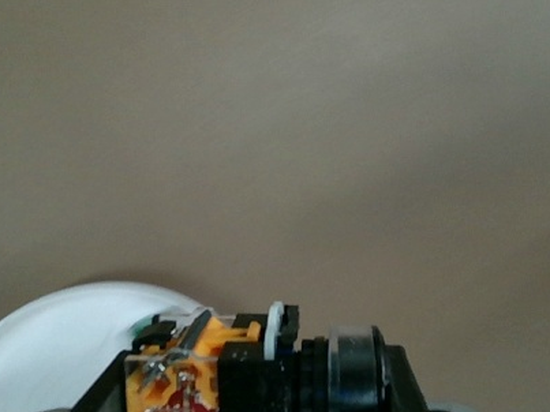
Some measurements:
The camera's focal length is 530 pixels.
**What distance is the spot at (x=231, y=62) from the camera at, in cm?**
33.9 cm

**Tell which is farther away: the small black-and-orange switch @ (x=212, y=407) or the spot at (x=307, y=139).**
The spot at (x=307, y=139)

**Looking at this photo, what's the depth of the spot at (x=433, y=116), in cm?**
37.2 cm

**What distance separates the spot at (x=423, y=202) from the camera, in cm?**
37.2 cm

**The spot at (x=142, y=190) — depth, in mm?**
330 mm

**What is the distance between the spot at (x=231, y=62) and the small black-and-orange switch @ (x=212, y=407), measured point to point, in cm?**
24.8 cm

